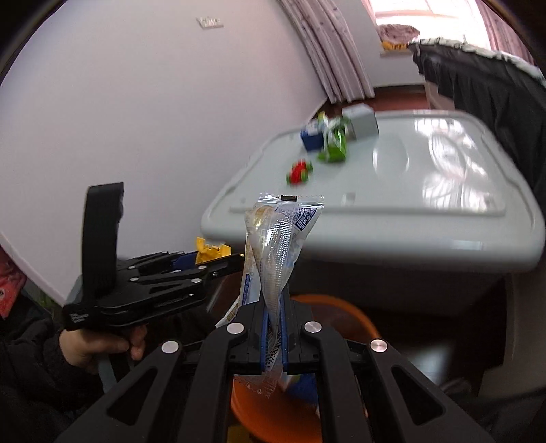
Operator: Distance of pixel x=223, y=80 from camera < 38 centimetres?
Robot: No
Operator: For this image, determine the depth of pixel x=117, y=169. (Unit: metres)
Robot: Around 0.474 metres
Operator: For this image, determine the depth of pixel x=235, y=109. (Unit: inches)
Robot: Around 33.0 inches
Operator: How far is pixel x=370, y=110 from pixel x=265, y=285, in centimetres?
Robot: Around 43.7 centimetres
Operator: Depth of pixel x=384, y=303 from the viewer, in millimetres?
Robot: Around 414 millimetres
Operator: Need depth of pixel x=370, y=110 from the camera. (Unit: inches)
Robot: Around 14.0 inches
